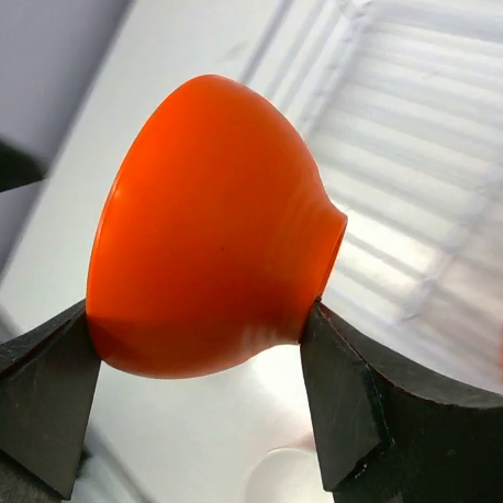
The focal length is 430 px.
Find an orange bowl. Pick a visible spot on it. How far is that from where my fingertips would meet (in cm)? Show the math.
Where the fingertips would meet: pixel (200, 307), depth ≈ 14.9 cm
Orange bowl: pixel (221, 228), depth ≈ 11.7 cm
Ahead = object depth - fingertip depth = 11.7 - 14.9 = -3.2 cm
Right of the fingertips ≈ 0.7 cm
Down from the fingertips ≈ -2.5 cm
Straight-line distance = √(ahead² + right² + down²) = √((-3.2)² + 0.7² + (-2.5)²) = 4.1 cm
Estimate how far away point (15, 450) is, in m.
0.087
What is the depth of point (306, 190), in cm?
13.3
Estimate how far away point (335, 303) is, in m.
0.428
